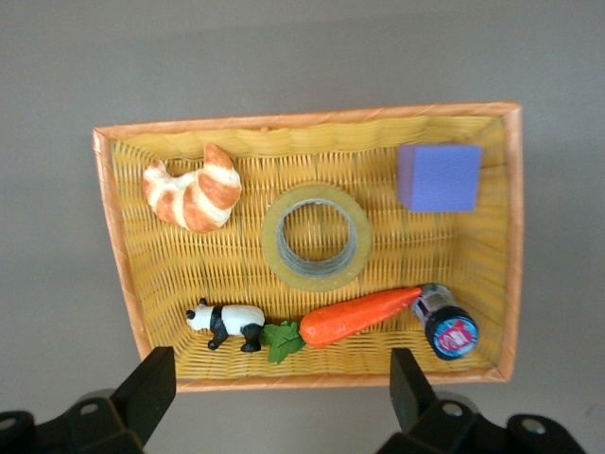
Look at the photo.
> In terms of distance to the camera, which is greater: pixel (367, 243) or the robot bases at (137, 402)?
Pixel (367, 243)
